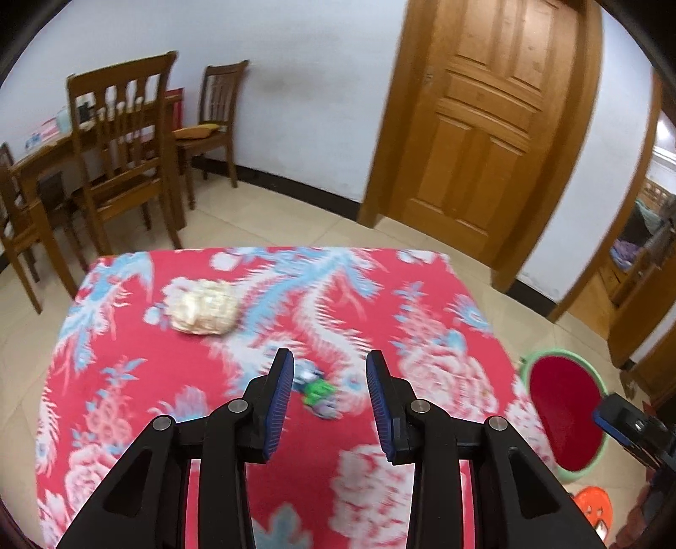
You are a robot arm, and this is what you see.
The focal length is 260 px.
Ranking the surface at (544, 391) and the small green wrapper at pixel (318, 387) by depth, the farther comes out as the surface at (544, 391).
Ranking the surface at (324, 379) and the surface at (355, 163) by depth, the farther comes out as the surface at (355, 163).
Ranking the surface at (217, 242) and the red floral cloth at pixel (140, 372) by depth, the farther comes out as the surface at (217, 242).
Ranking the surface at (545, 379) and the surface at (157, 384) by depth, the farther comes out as the surface at (545, 379).
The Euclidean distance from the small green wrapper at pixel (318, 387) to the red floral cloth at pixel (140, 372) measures 17.6 cm.
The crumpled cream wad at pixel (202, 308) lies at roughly 21.2 cm from the camera.
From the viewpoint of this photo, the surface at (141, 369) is 19.6 cm away.
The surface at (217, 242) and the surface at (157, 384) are 118.0 cm apart.
